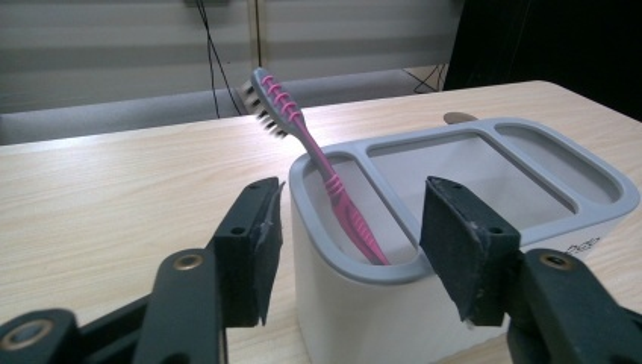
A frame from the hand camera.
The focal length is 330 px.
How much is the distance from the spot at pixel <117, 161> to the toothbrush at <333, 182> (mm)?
274

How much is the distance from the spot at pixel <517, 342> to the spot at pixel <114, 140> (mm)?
393

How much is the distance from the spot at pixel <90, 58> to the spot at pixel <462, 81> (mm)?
1432

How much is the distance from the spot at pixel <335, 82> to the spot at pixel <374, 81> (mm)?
257

